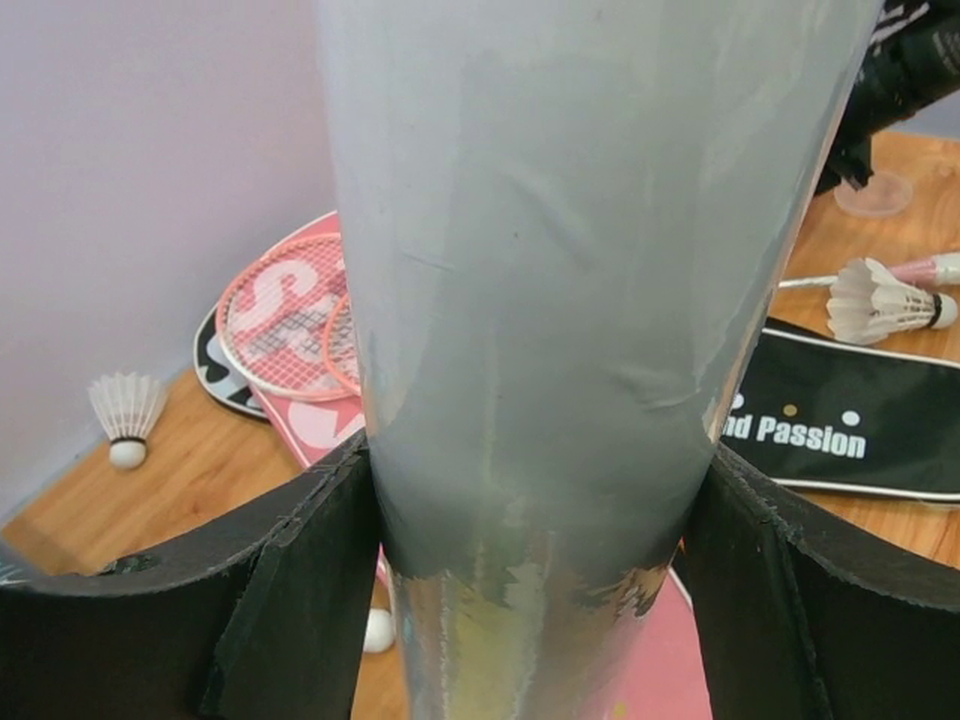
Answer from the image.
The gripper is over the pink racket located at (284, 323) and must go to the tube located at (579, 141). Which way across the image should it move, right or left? right
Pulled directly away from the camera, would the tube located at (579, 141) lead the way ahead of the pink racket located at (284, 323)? no
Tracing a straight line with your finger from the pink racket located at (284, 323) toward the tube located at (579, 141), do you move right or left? right
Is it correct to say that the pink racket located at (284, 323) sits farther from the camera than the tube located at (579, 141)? yes
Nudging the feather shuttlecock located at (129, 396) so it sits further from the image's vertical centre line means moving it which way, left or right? left
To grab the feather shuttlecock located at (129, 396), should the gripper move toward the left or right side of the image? left
